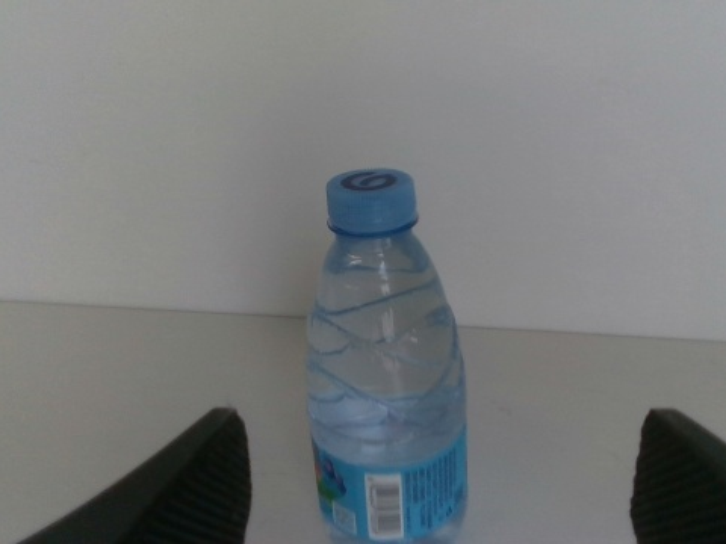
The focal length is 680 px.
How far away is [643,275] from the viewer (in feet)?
1.366

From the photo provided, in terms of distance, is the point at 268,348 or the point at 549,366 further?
the point at 268,348

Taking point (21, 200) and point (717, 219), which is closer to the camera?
point (717, 219)

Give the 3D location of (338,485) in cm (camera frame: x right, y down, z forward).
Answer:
(-1.0, 8.3, 26.7)

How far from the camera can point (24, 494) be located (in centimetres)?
34.9

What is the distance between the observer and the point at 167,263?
1.612 ft

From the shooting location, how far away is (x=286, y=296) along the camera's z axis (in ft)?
1.592

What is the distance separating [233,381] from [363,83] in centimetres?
19.7

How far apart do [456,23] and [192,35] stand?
0.155 metres

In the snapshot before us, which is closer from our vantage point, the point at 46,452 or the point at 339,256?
the point at 339,256

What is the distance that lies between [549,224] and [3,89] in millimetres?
356

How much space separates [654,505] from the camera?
10.7cm

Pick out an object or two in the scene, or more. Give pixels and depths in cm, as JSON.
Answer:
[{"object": "bottle", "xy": [383, 408], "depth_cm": 25.0}]

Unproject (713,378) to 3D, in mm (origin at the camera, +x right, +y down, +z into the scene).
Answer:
(206, 63, 393)

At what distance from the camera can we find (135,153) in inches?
17.90

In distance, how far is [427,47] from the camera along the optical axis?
388mm

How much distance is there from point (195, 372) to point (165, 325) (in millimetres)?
71

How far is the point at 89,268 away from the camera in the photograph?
19.89 inches
